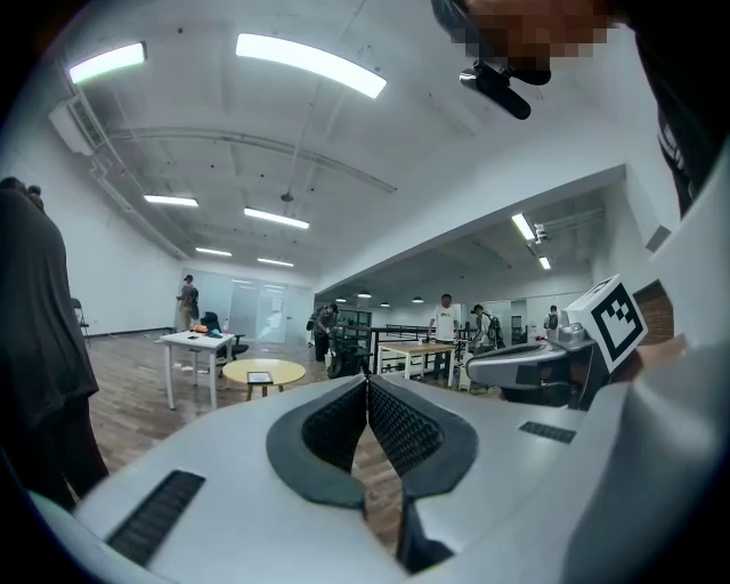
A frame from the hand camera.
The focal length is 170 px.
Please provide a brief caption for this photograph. Gripper's view of a busy indoor workspace
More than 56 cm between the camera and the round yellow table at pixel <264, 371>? Yes.
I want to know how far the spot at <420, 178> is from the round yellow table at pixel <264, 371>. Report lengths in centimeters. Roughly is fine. 300
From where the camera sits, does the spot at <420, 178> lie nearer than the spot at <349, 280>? Yes.
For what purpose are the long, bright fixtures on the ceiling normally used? Lighting the room
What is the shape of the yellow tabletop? Round
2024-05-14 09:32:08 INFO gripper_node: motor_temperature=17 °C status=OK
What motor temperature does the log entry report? The log entry reports a motor temperature of 17 °C.
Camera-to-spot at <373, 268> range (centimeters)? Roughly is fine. 333
